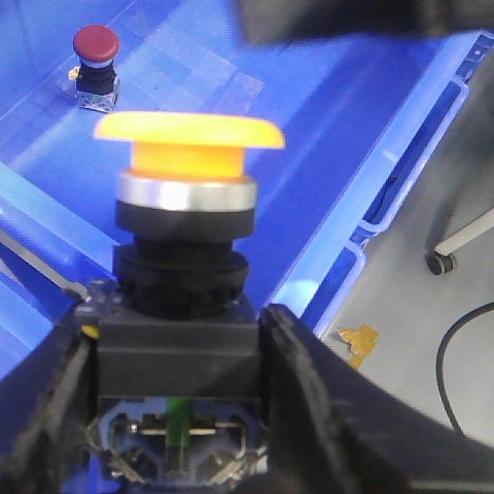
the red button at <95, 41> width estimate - 0.037 m
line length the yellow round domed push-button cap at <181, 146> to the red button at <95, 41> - 0.350 m
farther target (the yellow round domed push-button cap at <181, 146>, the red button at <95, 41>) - The red button
